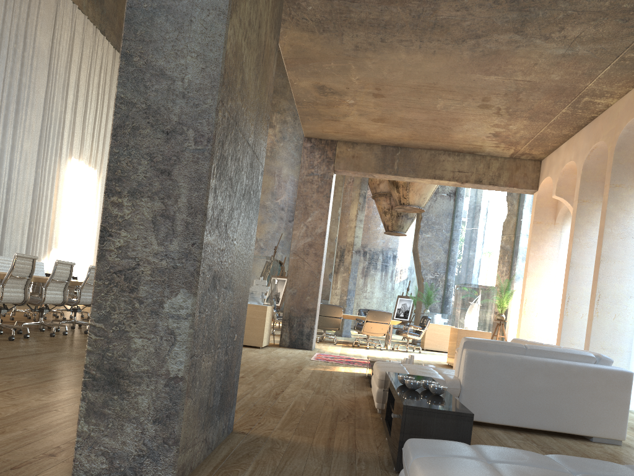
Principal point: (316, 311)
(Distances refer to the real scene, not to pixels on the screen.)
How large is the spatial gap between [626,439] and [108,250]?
4551mm

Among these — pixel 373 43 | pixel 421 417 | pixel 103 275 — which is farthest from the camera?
pixel 373 43

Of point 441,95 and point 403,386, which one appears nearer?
point 403,386

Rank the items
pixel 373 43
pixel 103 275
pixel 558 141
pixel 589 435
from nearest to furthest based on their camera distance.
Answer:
pixel 103 275, pixel 589 435, pixel 373 43, pixel 558 141

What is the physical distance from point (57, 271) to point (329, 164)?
16.5 ft

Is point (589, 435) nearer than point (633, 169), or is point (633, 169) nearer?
point (589, 435)

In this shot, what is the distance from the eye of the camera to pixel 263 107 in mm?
3124

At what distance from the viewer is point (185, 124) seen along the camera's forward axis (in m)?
2.25

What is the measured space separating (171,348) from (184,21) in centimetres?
135

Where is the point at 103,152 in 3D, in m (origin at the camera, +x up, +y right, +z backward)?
(5.39, -7.25, -18.49)

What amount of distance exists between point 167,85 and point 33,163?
578 inches

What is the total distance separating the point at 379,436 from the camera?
372cm

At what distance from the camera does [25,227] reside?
48.3ft

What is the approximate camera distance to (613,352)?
6.83m

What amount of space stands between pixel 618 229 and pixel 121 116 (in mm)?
6472

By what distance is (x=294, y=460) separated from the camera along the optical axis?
290 cm

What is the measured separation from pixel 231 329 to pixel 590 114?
22.0 feet

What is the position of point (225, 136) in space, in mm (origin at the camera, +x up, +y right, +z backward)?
(771, -404, -2391)

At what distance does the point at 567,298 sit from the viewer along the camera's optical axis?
25.6ft

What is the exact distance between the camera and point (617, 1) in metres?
4.87

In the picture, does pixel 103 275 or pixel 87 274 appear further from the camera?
pixel 87 274

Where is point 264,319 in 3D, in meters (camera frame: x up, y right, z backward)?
(-0.13, -0.87, -9.07)

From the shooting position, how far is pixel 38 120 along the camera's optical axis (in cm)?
1477
